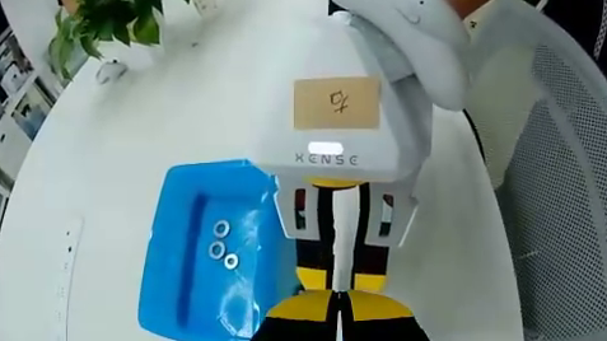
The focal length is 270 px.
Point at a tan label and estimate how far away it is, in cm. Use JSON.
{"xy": [341, 103], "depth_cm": 7.7}
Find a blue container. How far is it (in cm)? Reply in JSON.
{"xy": [197, 302], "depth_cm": 21.4}
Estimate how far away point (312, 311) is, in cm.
8.7
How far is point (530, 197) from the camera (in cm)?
26.2
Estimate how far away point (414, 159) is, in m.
0.087
